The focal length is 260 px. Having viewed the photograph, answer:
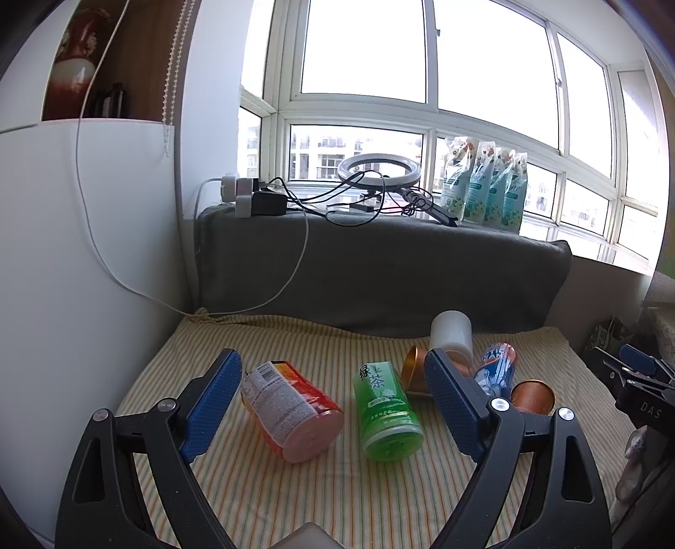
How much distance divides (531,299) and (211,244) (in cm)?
70.4

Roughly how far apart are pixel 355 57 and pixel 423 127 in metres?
0.48

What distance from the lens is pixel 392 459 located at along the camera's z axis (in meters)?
0.23

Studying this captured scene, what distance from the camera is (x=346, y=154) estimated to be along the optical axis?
3.715 ft

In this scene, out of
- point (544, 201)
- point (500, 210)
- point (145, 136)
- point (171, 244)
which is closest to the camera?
point (145, 136)

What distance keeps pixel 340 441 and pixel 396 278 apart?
0.975 feet

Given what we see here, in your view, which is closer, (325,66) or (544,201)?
(325,66)

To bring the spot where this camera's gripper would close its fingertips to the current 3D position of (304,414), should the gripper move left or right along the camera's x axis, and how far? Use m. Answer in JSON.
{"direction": "left", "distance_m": 0.026}

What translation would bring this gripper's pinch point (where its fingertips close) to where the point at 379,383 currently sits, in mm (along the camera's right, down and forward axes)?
(54, 85, 151)

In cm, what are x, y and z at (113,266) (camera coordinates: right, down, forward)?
(-33.5, -2.1, 29.1)

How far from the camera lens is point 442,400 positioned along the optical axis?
8.8 cm

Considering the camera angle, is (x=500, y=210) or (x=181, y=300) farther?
(x=500, y=210)

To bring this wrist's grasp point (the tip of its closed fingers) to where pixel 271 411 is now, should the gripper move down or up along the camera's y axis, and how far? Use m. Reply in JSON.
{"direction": "down", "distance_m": 0.092}

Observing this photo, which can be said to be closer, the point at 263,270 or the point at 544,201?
the point at 263,270

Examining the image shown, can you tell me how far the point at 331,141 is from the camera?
110.6 centimetres

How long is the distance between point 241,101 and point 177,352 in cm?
80.7

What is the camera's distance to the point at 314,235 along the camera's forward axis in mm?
444

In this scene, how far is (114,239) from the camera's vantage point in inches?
11.31

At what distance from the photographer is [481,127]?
95.5 centimetres

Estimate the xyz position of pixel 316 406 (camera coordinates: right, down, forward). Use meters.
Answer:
(-0.015, 0.118, 0.223)

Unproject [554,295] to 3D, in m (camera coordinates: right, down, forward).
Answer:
(0.546, 0.038, 0.468)

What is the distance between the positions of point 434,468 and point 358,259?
1.145 feet

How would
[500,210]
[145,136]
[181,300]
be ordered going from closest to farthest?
[145,136]
[181,300]
[500,210]

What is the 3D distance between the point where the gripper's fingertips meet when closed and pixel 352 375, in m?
0.27

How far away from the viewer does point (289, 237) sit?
17.69 inches

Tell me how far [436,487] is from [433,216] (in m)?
0.48

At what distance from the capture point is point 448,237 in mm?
441
